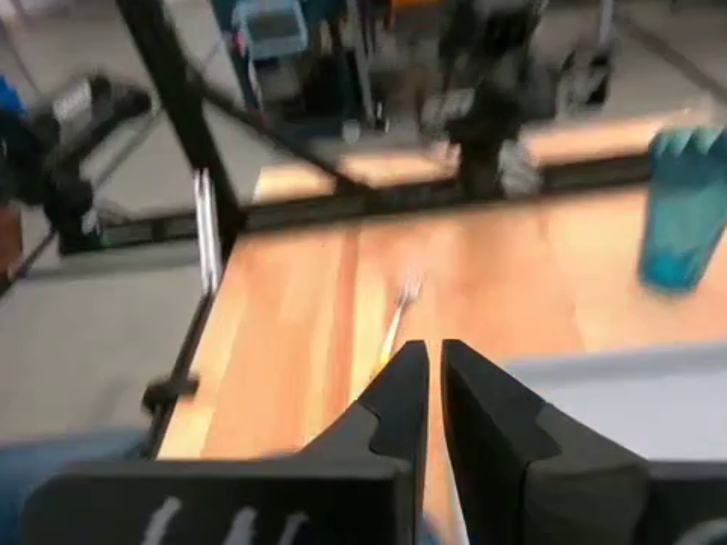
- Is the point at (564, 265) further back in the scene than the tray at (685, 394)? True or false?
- True
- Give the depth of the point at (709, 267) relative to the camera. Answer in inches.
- Estimated at 19.9 inches.
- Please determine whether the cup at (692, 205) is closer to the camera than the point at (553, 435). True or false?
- False
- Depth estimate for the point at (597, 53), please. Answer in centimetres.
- Approximately 42.6 centimetres.
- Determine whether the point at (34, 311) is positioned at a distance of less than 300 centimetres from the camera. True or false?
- True
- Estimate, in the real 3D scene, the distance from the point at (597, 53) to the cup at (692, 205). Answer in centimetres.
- Estimated: 16.2 centimetres.
